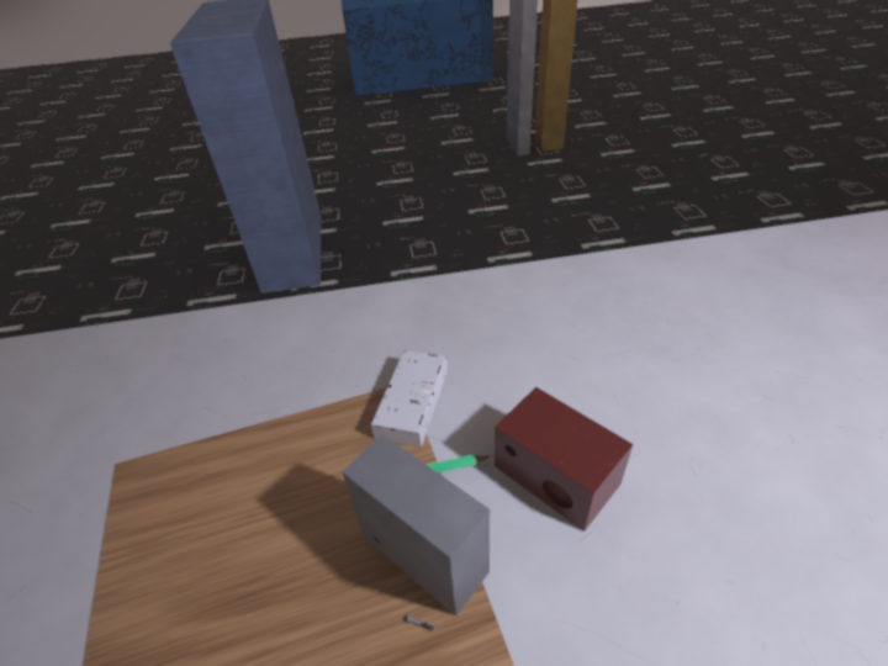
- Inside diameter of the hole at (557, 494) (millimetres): 26
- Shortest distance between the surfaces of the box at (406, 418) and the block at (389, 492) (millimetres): 50
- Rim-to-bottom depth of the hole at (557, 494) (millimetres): 5
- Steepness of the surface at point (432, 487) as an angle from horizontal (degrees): 0
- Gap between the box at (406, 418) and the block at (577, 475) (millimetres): 62
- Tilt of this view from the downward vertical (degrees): 48
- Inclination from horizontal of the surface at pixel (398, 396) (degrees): 0
